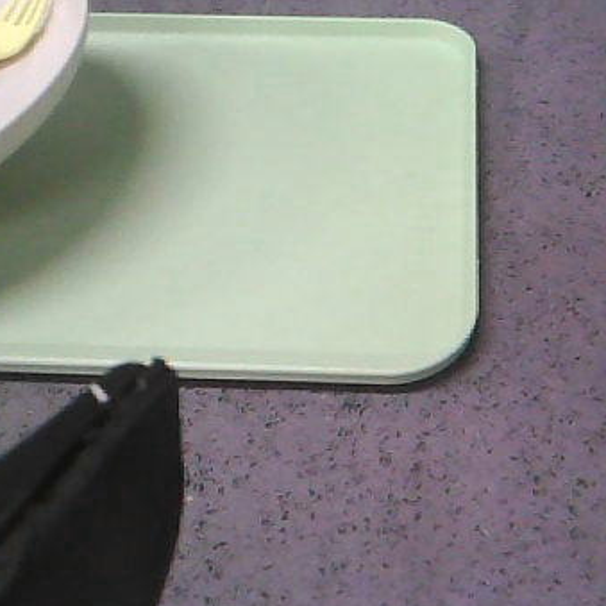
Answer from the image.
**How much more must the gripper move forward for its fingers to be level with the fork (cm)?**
roughly 33.7 cm

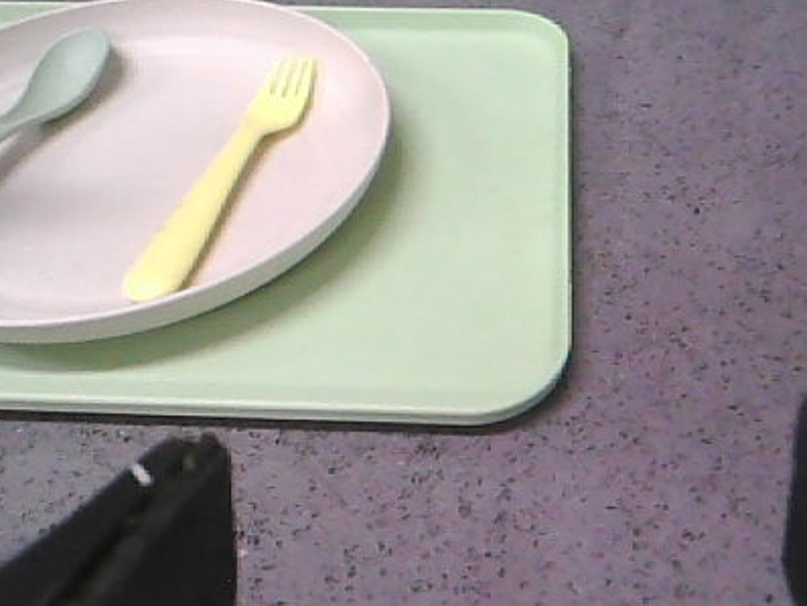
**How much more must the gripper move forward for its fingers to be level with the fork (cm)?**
roughly 36.3 cm

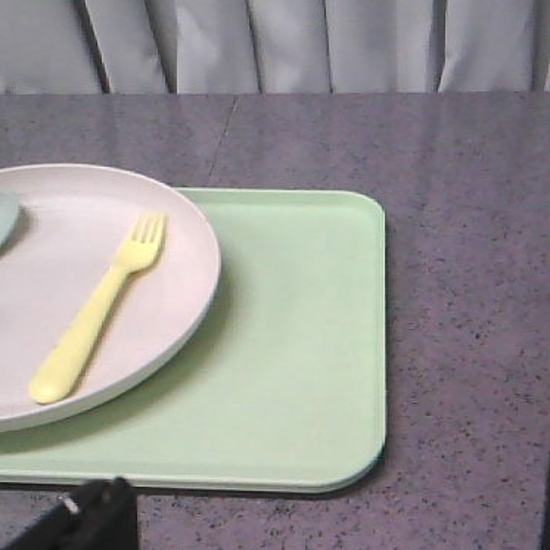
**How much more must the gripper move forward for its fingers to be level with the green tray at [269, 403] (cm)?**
roughly 24.0 cm

